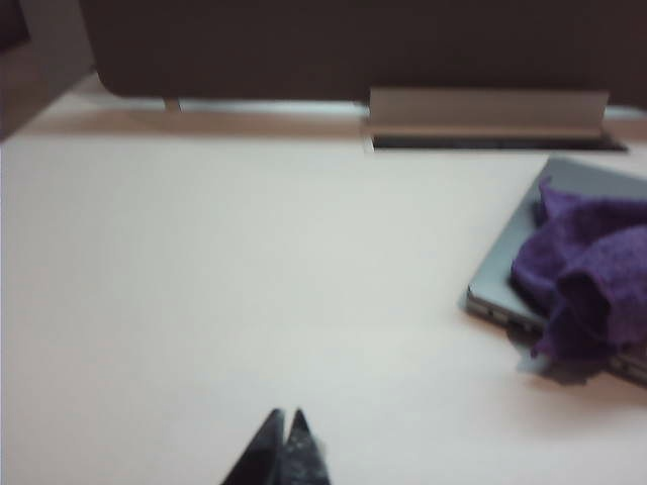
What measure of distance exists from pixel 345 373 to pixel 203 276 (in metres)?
0.167

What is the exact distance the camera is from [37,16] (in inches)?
79.84

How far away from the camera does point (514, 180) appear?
0.595m

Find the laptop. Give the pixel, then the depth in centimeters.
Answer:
(504,272), 40.4 centimeters

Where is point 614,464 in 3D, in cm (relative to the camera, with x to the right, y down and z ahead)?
(17.4, 13.6, 28.3)

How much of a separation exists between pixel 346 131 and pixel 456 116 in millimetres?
183

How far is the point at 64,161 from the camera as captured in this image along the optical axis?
2.001ft

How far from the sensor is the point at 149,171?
59.3 centimetres

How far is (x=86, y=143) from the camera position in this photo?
2.161ft

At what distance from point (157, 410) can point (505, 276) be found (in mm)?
295

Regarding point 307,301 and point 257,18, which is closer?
point 307,301

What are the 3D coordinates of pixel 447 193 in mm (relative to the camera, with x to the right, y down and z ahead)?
(141, -62, 562)

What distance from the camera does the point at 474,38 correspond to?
0.702 meters

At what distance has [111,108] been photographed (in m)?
0.778

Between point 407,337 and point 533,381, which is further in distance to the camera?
point 407,337

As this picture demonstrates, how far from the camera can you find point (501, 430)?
30.1 cm

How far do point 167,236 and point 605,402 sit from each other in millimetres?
407

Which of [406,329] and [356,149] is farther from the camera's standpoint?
[356,149]
